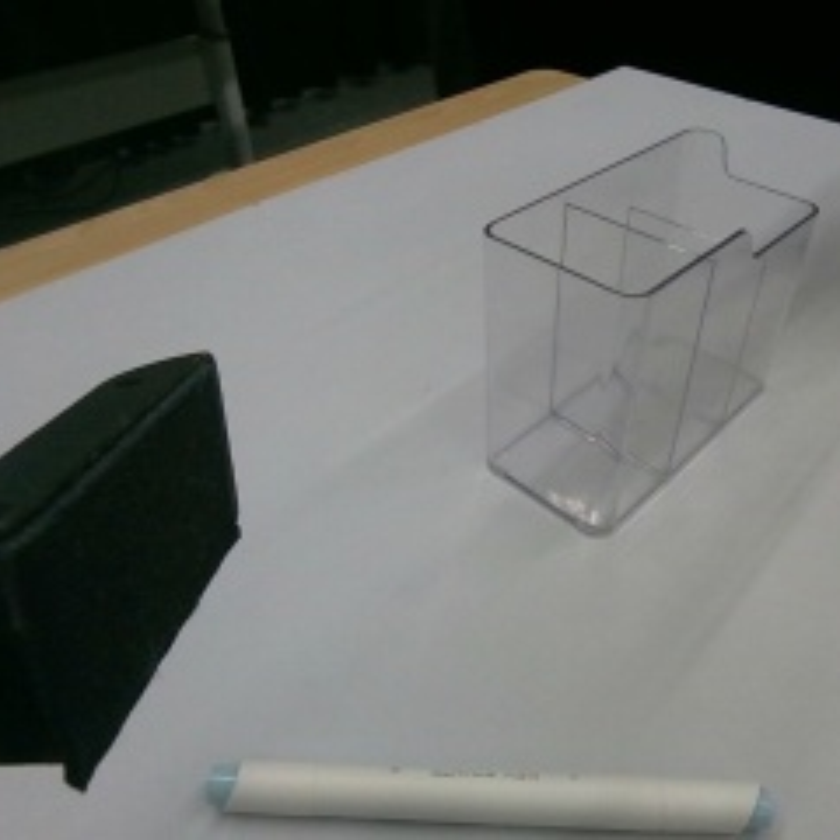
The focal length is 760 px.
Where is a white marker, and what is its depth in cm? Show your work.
Pixel: (537, 799)
Edges: (208, 786), (774, 810)
Size in pixels = sqrt((774 - 208)**2 + (810 - 786)**2) = 567 px
Actual size ~ 15.0 cm
Distance = focal length * actual size / size in pixels = 760 * 15.0 / 567 = 20.1 cm
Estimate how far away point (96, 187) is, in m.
1.981
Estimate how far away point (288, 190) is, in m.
0.519
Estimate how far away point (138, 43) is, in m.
2.031
